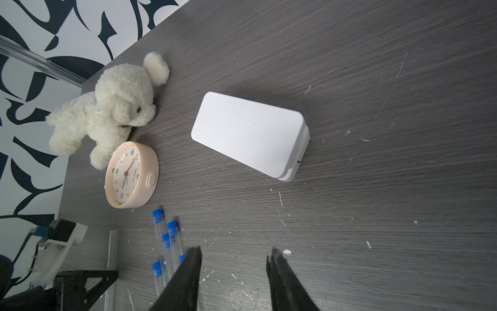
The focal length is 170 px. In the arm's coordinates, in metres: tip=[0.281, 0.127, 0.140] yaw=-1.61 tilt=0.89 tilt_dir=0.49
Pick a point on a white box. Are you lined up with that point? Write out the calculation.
White box: at (259, 133)
Going straight down, the gripper lands at: (299, 231)
Offset right in the picture ≈ -0.020 m
Offset up in the picture ≈ 0.096 m
Picture right, in the arm's axes = (cos(yaw), sin(yaw)) = (cos(-1.61), sin(-1.61)) = (-0.039, -0.999)
Picture up, in the arm's axes = (-sin(yaw), cos(yaw)) = (0.999, -0.039)
Move = offset right × picture right + offset up × picture up = -0.020 × (-0.039, -0.999) + 0.096 × (0.999, -0.039) = (0.097, 0.016) m
Goal = tip + move = (0.281, 0.127) + (0.097, 0.016) = (0.378, 0.143) m
Distance to move = √(0.097² + 0.016²) = 0.098 m
Lined up (within 0.02 m)? 0.098 ≥ 0.02, so no
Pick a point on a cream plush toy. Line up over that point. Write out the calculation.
Cream plush toy: at (102, 114)
Going straight down, the gripper lands at: (299, 231)
Offset right in the picture ≈ -0.287 m
Offset up in the picture ≈ 0.164 m
Picture right, in the arm's axes = (cos(yaw), sin(yaw)) = (cos(-1.61), sin(-1.61)) = (-0.039, -0.999)
Picture up, in the arm's axes = (-sin(yaw), cos(yaw)) = (0.999, -0.039)
Move = offset right × picture right + offset up × picture up = -0.287 × (-0.039, -0.999) + 0.164 × (0.999, -0.039) = (0.175, 0.280) m
Goal = tip + move = (0.281, 0.127) + (0.175, 0.280) = (0.456, 0.407) m
Distance to move = √(0.175² + 0.280²) = 0.330 m
Lined up already (within 0.02 m)? 0.330 ≥ 0.02, so no
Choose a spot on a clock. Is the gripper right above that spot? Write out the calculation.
Clock: at (132, 174)
Going straight down, the gripper lands at: (299, 231)
Offset right in the picture ≈ -0.295 m
Offset up in the picture ≈ 0.079 m
Picture right, in the arm's axes = (cos(yaw), sin(yaw)) = (cos(-1.61), sin(-1.61)) = (-0.039, -0.999)
Picture up, in the arm's axes = (-sin(yaw), cos(yaw)) = (0.999, -0.039)
Move = offset right × picture right + offset up × picture up = -0.295 × (-0.039, -0.999) + 0.079 × (0.999, -0.039) = (0.090, 0.292) m
Goal = tip + move = (0.281, 0.127) + (0.090, 0.292) = (0.371, 0.419) m
Distance to move = √(0.090² + 0.292²) = 0.306 m
Lined up (within 0.02 m)? 0.306 ≥ 0.02, so no
